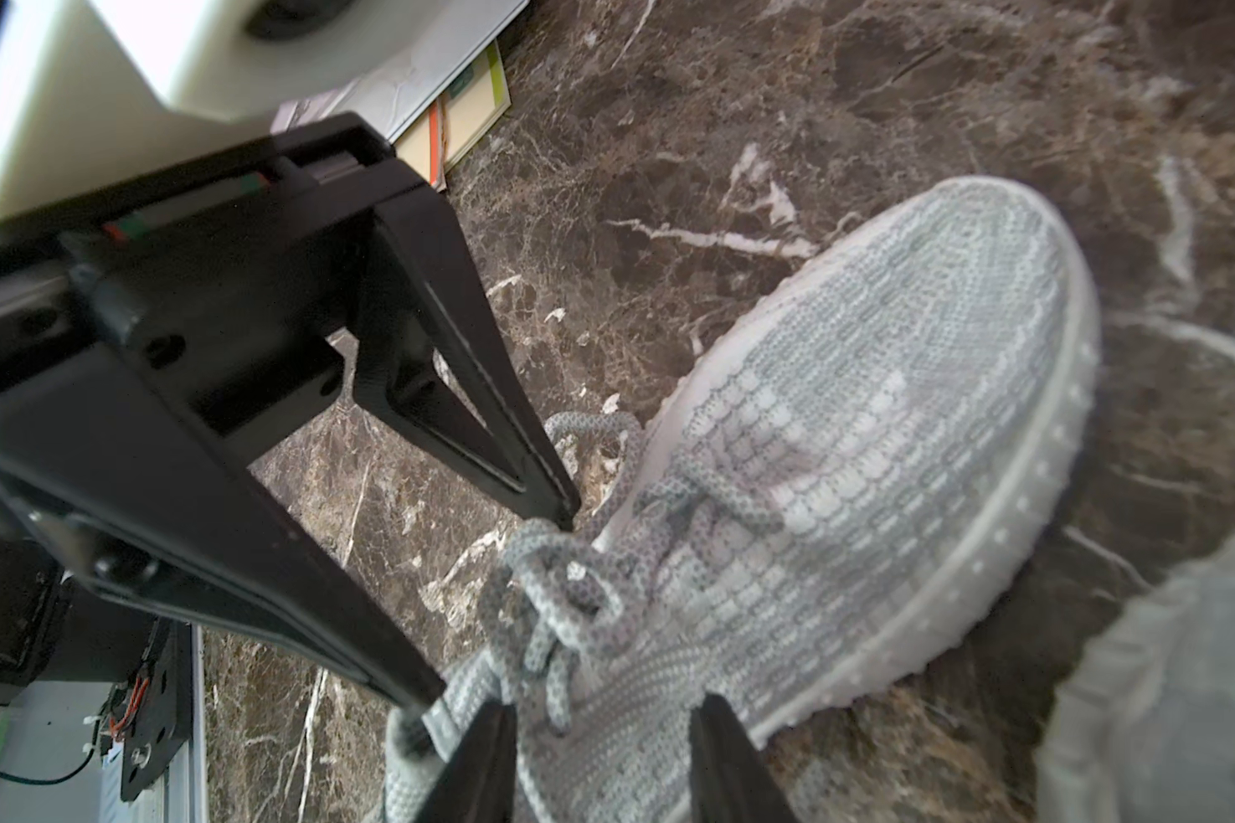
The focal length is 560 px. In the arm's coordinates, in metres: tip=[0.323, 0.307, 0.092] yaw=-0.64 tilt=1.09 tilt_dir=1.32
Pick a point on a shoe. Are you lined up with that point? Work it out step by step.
Shoe: at (819, 522)
Going straight down, the gripper lands at: (681, 734)
Error right in the image: about 0.035 m
Error up in the image: about 0.035 m
Image right, in the arm's axes = (cos(yaw), sin(yaw)) = (cos(-0.64), sin(-0.64)) = (0.802, -0.597)
Image up, in the arm's axes = (-sin(yaw), cos(yaw)) = (0.597, 0.802)
Move = error right * image right + error up * image up = 0.035 * (0.802, -0.597) + 0.035 * (0.597, 0.802) = (0.049, 0.007) m
New position = tip + move = (0.323, 0.307) + (0.049, 0.007) = (0.372, 0.314) m
Length of the move = sqrt(0.049^2 + 0.007^2) = 0.049 m
Lined up (within 0.02 m)? 0.049 >= 0.02, so no
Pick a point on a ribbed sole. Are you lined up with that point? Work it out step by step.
Ribbed sole: at (925, 623)
Going straight down, the gripper lands at: (681, 734)
Error right in the image: about 0.048 m
Error up in the image: about 0.018 m
Image right, in the arm's axes = (cos(yaw), sin(yaw)) = (cos(-0.64), sin(-0.64)) = (0.802, -0.597)
Image up, in the arm's axes = (-sin(yaw), cos(yaw)) = (0.597, 0.802)
Move = error right * image right + error up * image up = 0.048 * (0.802, -0.597) + 0.018 * (0.597, 0.802) = (0.049, -0.014) m
New position = tip + move = (0.323, 0.307) + (0.049, -0.014) = (0.372, 0.293) m
Length of the move = sqrt(0.049^2 + (-0.014)^2) = 0.051 m
Lined up (within 0.02 m)? 0.051 >= 0.02, so no
